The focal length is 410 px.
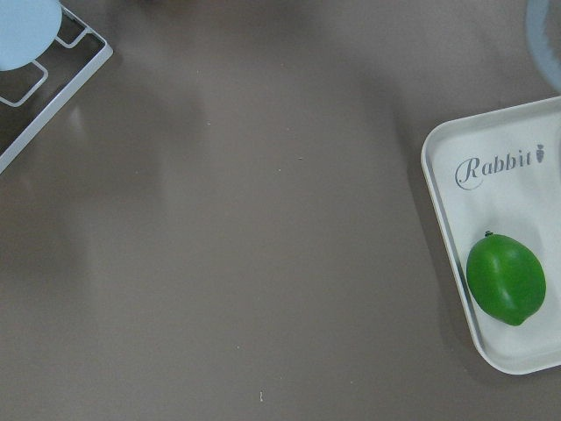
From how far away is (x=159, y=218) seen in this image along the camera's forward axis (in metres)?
0.362

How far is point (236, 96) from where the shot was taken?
1.242 ft

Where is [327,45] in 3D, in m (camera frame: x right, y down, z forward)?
(0.044, -0.159, 0.386)

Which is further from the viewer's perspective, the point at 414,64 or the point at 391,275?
the point at 414,64

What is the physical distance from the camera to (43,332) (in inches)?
13.65

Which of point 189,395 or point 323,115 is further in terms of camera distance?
point 323,115

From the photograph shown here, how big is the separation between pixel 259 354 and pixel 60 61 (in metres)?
0.322

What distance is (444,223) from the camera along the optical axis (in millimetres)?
358

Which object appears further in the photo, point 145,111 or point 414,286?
point 145,111

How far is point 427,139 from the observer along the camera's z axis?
35.9 centimetres

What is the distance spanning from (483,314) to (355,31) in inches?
11.09

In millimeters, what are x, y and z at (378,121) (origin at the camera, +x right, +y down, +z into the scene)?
(89, -84, 375)

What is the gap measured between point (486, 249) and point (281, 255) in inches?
6.52

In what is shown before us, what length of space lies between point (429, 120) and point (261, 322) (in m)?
0.236

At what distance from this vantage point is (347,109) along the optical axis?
37.7 centimetres

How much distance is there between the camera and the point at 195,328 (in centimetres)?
34.7

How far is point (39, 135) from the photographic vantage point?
1.224 ft

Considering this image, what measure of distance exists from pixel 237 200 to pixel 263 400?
17.0 centimetres

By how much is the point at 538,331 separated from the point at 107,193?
0.394 meters

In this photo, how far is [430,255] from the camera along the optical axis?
0.357 meters

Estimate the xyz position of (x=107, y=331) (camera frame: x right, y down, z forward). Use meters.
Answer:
(-0.148, 0.101, 0.347)
